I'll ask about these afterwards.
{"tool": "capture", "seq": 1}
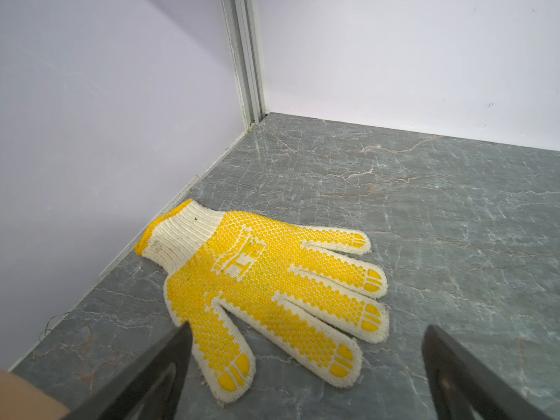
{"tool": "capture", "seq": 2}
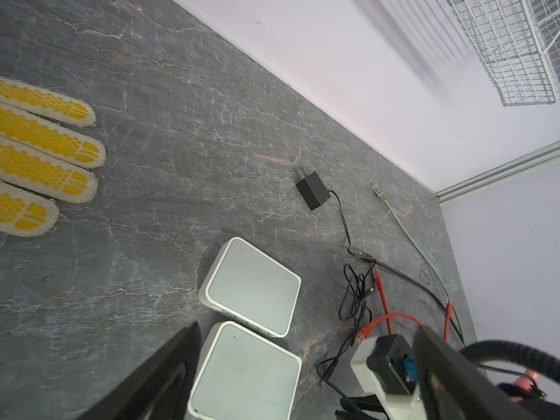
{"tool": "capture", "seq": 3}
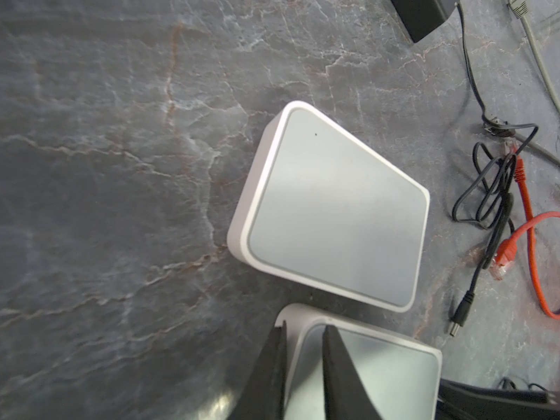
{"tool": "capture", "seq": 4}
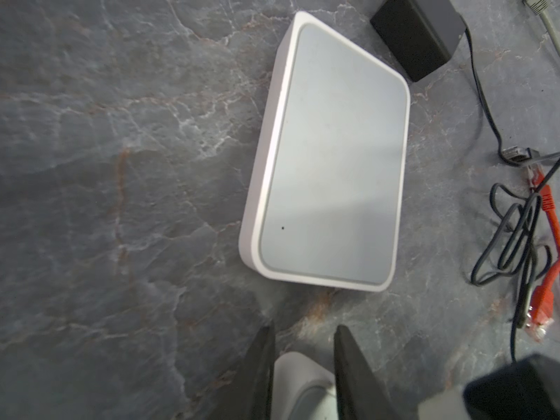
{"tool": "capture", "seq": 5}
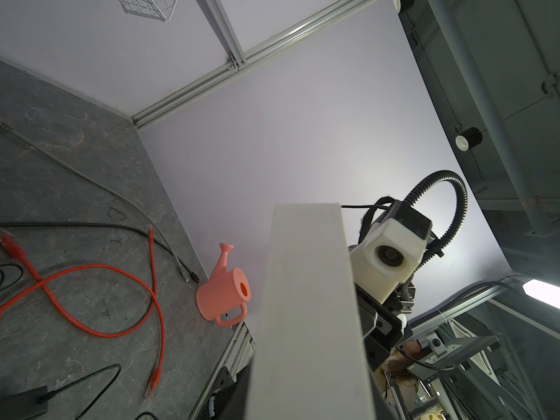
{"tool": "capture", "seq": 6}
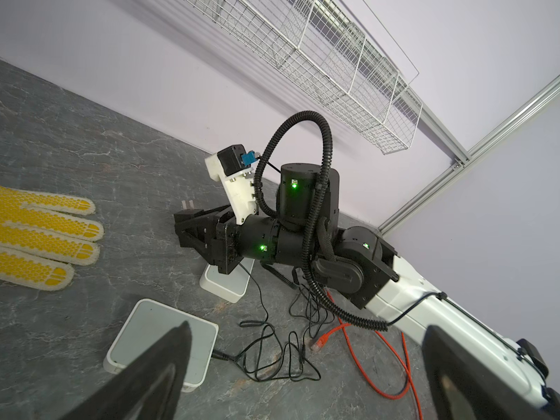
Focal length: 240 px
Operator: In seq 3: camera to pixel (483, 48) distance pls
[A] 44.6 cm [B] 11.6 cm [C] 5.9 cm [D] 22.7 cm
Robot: D
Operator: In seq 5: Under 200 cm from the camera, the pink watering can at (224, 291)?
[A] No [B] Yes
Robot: B
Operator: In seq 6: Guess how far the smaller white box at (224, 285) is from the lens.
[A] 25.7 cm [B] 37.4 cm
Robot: B
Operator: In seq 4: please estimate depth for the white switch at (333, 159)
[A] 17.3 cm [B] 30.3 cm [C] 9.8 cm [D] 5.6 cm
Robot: C
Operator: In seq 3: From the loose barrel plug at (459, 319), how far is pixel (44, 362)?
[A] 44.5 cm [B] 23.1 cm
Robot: B
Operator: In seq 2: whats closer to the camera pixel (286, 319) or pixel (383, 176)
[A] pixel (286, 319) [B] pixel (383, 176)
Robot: A
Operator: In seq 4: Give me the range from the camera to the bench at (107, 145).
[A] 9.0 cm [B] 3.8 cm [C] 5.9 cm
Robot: A
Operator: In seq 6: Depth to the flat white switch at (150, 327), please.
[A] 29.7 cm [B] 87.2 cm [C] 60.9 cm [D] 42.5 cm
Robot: A
